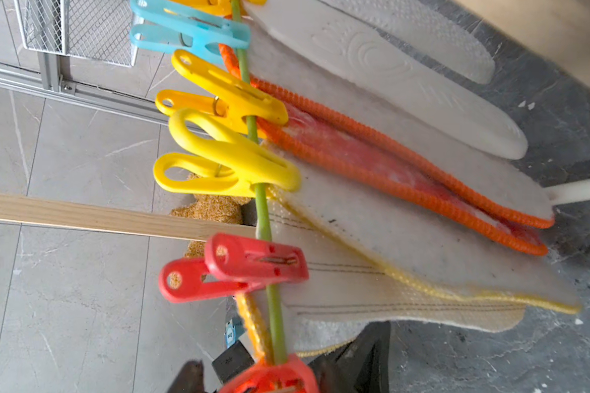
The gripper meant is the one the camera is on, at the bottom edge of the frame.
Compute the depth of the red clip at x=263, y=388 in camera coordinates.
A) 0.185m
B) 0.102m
B)
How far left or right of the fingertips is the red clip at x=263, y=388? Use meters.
0.001m left
